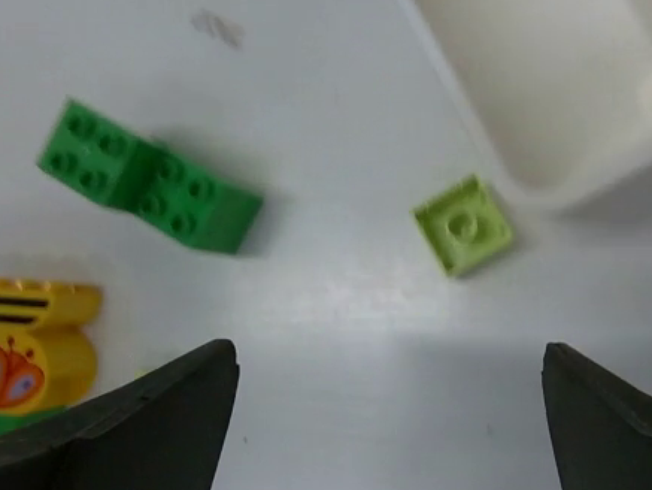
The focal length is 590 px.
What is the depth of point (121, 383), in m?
0.29
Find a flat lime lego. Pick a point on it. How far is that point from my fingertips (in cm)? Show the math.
Where the fingertips would meet: at (386, 356), depth ≈ 14.9 cm
Flat lime lego: at (464, 223), depth ≈ 24.1 cm
Ahead = object depth − fingertip depth = 24.1 − 14.9 = 9.2 cm
Right of the fingertips ≈ 2.8 cm
Down from the fingertips ≈ -4.3 cm
Total distance = √(ahead² + right² + down²) = √(9.2² + 2.8² + (-4.3)²) = 10.5 cm
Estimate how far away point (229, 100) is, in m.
0.28
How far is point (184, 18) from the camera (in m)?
0.29
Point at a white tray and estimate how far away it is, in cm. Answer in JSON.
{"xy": [516, 181], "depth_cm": 25.2}
